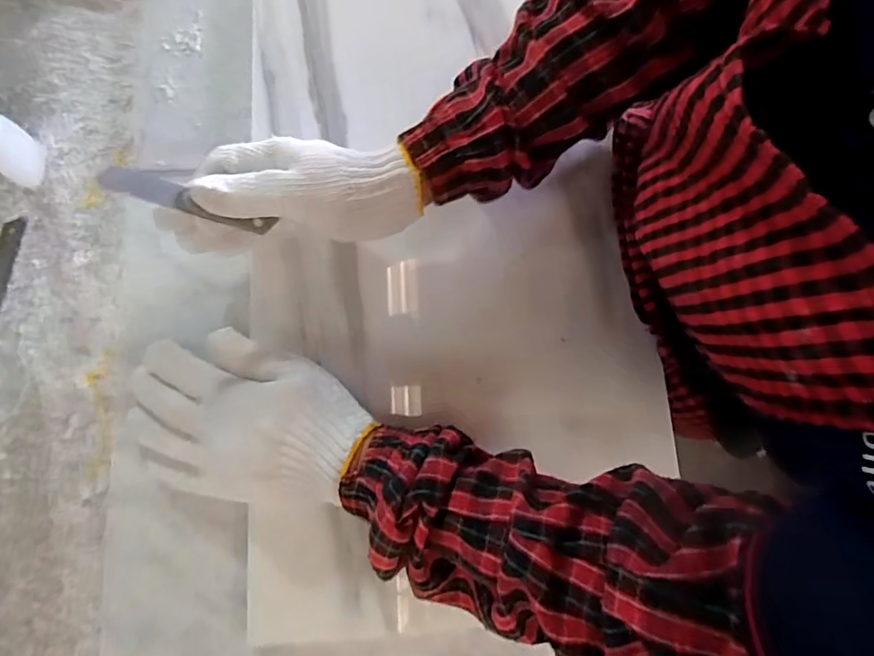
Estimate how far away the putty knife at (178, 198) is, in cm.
30.2
